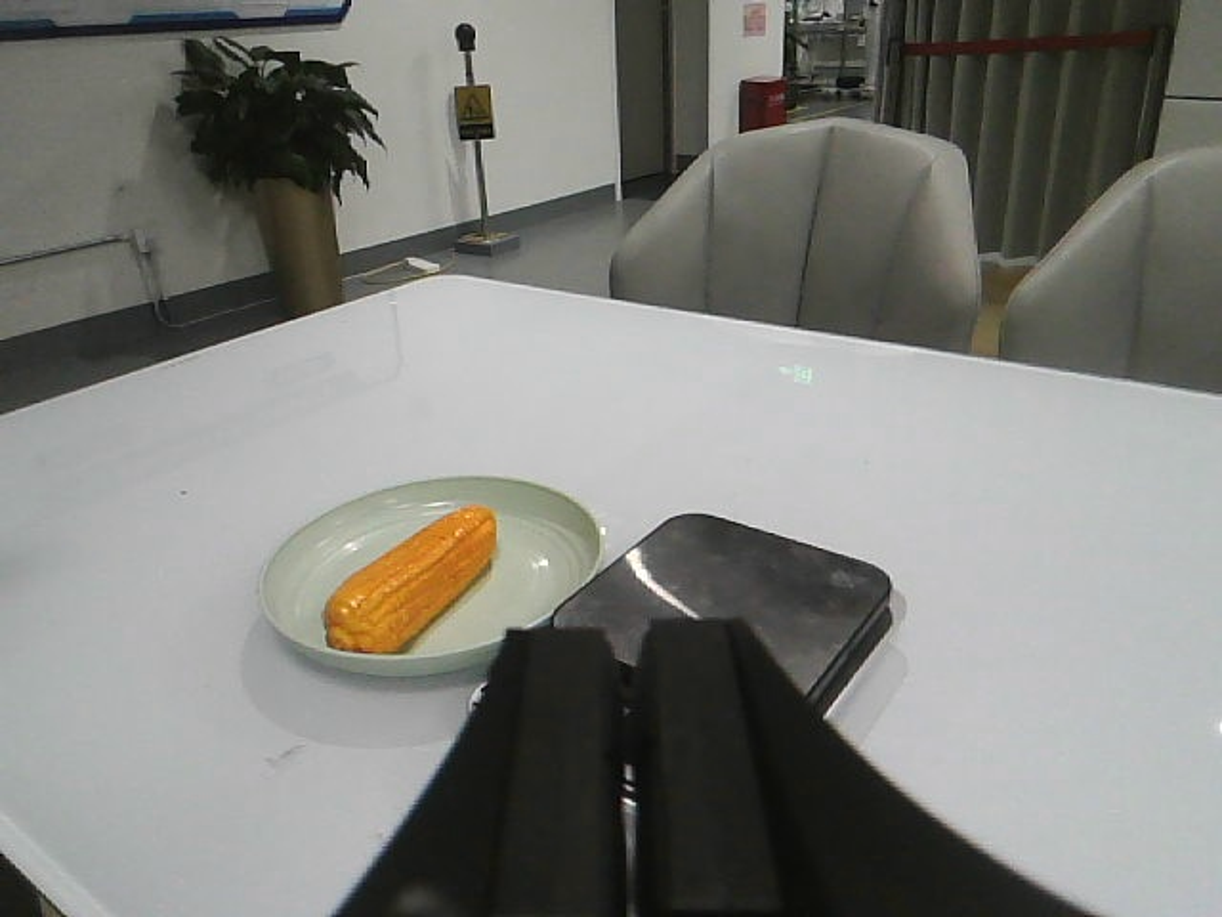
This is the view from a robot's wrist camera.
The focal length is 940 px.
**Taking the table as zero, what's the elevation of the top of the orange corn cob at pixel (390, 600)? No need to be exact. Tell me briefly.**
It reaches 2 inches.

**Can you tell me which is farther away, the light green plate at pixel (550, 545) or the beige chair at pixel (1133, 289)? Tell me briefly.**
It's the beige chair.

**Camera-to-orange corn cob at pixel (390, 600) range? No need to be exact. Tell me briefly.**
19 inches.

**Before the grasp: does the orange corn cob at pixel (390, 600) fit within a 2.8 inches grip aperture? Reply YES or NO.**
YES.

